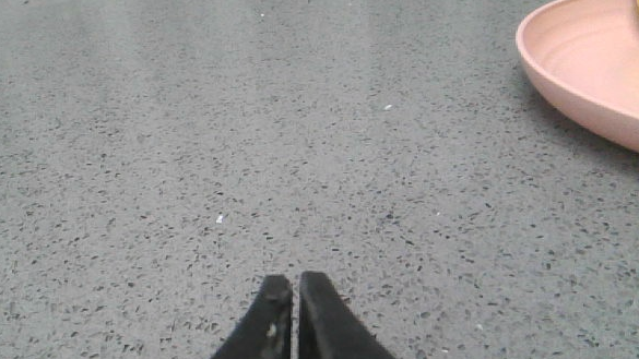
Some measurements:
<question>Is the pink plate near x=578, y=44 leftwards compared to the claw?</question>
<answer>No.</answer>
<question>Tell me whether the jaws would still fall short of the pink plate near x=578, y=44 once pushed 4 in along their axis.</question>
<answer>Yes.</answer>
